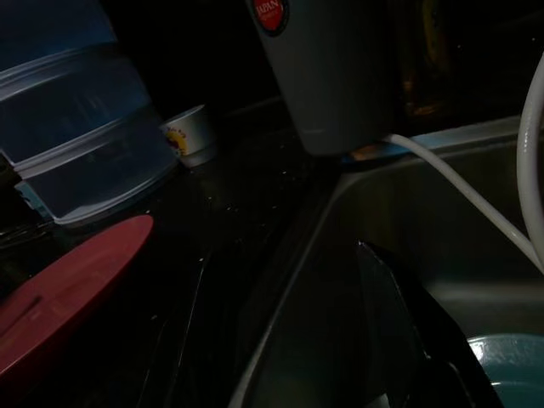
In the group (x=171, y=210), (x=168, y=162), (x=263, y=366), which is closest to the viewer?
(x=263, y=366)

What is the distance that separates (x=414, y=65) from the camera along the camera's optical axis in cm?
35.7

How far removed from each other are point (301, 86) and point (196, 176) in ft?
0.760

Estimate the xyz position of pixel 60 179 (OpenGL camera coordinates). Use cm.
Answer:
(-32.3, 2.2, -52.6)

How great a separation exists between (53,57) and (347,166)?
40.8cm

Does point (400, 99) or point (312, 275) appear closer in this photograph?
point (312, 275)

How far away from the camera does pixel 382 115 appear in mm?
356

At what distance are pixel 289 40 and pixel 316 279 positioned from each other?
8.77 inches

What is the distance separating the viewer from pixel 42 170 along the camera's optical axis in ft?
1.652

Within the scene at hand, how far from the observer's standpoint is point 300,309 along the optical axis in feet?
0.853

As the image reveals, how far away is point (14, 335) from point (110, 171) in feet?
0.943

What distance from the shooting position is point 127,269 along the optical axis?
232 mm

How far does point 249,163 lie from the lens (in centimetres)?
46.8

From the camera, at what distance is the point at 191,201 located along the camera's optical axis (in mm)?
426

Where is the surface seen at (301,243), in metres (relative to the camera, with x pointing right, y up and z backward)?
(0.026, -0.042, -0.295)

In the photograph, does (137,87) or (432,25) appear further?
(137,87)

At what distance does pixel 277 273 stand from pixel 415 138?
8.62 inches

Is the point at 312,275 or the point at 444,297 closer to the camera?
the point at 312,275

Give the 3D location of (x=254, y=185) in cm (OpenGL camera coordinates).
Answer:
(-1.9, 1.0, -38.6)

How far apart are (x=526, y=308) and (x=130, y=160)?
544 mm

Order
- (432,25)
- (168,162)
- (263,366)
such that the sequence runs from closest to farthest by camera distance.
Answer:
(263,366)
(432,25)
(168,162)

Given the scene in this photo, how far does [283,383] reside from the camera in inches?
8.75

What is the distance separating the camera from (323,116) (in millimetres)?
359
